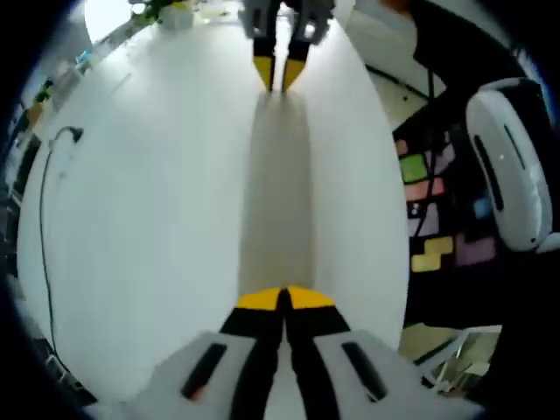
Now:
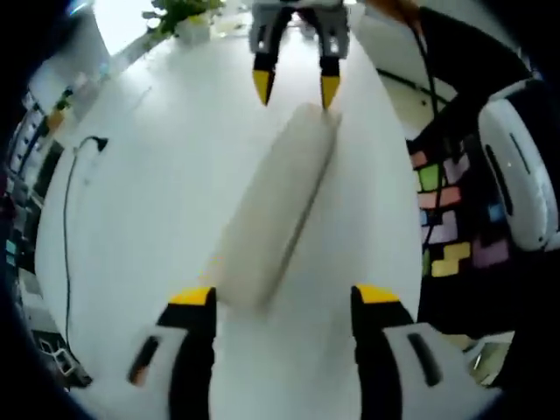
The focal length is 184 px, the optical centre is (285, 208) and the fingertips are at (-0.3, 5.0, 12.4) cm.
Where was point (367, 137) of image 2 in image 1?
[354, 128]
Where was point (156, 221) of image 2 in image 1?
[136, 218]
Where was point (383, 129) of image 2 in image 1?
[370, 120]
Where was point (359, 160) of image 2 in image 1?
[345, 151]
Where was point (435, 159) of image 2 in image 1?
[417, 149]
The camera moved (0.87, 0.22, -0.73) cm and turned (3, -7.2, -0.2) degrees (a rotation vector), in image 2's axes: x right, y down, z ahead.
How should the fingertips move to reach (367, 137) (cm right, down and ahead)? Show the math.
Same point in image 1: (354, 128)
Lens distortion: too large to triangulate
Estimated depth ~ 22.2 cm
Right of the camera ~ 11.4 cm
Down from the camera ~ -9.8 cm
Offset = (right, down, depth) - fingertips = (11.4, -9.8, 22.2) - (-0.3, 5.0, 12.4) = (11.7, -14.8, 9.8) cm
Is that point where the fingertips would close? no
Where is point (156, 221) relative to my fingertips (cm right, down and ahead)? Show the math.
Same point in image 1: (136, 218)
Lens distortion: too large to triangulate
Estimated depth ~ 18.4 cm
Right of the camera ~ -15.8 cm
Down from the camera ~ 1.6 cm
Offset = (right, down, depth) - fingertips = (-15.8, 1.6, 18.4) - (-0.3, 5.0, 12.4) = (-15.5, -3.4, 6.0) cm
Is that point where the fingertips would close? no
